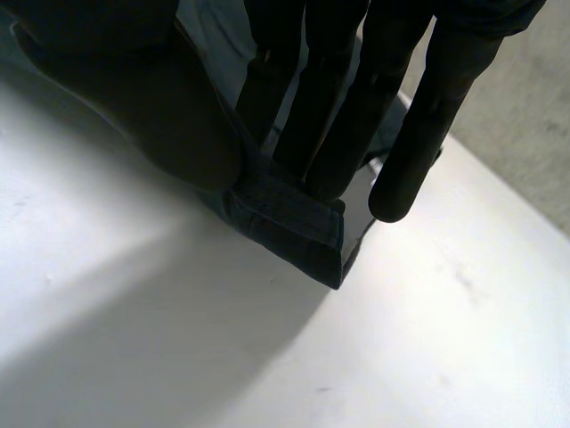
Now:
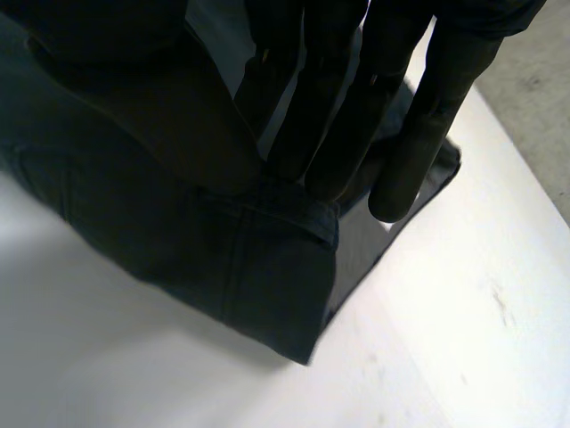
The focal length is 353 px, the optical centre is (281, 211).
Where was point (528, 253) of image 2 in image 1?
[481, 224]
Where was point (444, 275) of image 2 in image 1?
[395, 267]
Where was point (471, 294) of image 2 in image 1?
[431, 281]
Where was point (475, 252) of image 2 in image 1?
[424, 235]
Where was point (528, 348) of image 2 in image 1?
[508, 323]
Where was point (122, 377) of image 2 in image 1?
out of view
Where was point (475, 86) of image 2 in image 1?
hidden
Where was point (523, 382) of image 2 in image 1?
[512, 363]
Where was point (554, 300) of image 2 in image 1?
[520, 264]
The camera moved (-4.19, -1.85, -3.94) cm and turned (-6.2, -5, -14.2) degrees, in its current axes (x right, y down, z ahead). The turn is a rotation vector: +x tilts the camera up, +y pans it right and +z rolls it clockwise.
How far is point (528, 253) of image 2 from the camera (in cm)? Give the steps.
In image 1: (481, 224)
Lens distortion: small
Without the rotation = (481, 224) rotated by (6.2, 5, 14.2) degrees = (517, 241)
Parallax in y = 241 - 253 = -12 px
Pixels from centre = 241 - 211 = 30 px
Depth = (focal length * move down - pixels from centre * move ahead) / parallax = (353 * (-1.85) - 30 * (-3.94)) / (-12) = (-653.05 - (-118.2)) / (-12) = -534.85 / (-12) = 44.6 cm
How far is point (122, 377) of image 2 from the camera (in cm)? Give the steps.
In image 1: out of view, so can't triangulate
Depth by eye ≈ 14.3 cm
